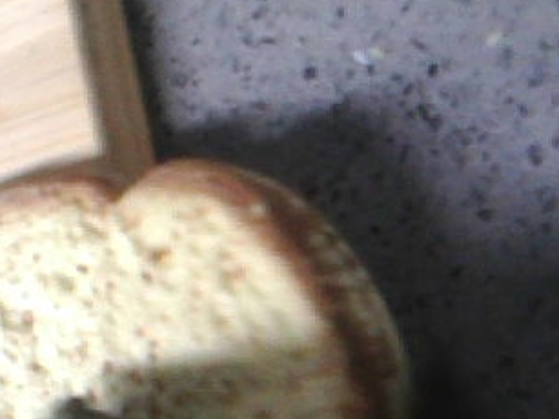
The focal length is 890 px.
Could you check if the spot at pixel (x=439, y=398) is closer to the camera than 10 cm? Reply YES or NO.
NO
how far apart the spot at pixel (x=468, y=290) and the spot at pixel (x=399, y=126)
2.8 cm
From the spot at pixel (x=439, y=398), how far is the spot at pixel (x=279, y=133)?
5.0 cm
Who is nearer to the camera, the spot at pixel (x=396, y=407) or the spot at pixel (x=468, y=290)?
the spot at pixel (x=396, y=407)
